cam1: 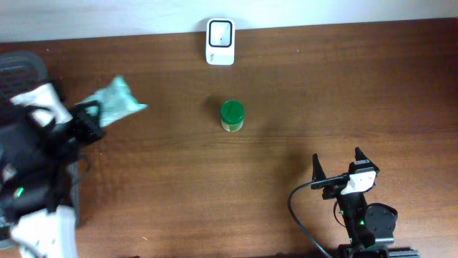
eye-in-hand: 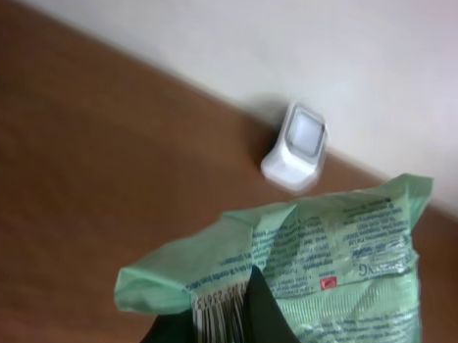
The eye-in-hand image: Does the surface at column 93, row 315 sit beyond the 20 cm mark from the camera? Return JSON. {"result": true}
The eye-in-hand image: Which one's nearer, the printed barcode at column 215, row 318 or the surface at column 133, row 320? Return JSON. {"result": "printed barcode at column 215, row 318"}
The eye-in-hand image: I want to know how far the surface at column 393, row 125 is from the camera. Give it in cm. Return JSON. {"result_cm": 63}
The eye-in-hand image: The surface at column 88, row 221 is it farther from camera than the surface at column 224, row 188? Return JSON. {"result": false}
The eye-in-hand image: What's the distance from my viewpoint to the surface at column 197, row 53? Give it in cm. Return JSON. {"result_cm": 54}
